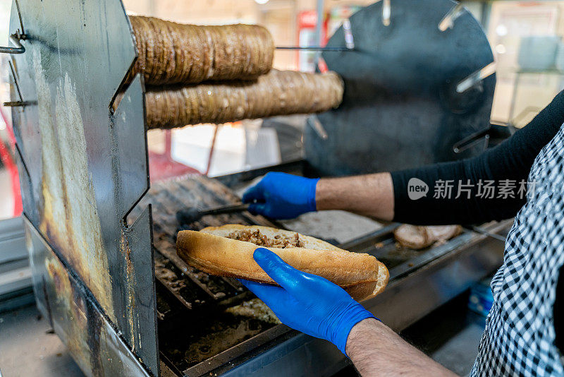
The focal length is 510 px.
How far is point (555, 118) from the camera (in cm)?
71.8
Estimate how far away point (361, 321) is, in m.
0.619
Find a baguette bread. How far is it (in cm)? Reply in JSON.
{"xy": [284, 246], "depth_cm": 73.3}
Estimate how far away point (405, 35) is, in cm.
102.1
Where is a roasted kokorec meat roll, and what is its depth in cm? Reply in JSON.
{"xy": [242, 99], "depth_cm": 99.3}
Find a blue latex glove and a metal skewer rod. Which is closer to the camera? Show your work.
Blue latex glove: at (307, 300), depth ≈ 63.1 cm
Metal skewer rod: at (314, 48), depth ≈ 106.5 cm
Comparison: 63.1 < 106.5
Answer: blue latex glove
